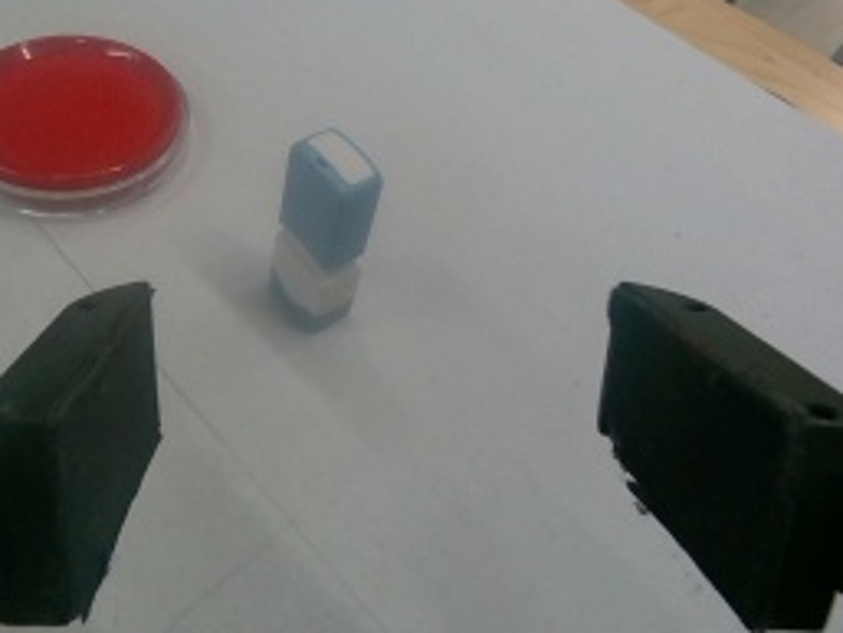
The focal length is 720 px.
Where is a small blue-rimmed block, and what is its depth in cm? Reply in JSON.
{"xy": [329, 178], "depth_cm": 17.4}
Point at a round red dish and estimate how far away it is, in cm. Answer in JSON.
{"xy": [63, 109], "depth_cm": 24.3}
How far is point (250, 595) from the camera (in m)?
0.172
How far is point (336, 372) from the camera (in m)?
0.211
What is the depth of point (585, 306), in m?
0.238
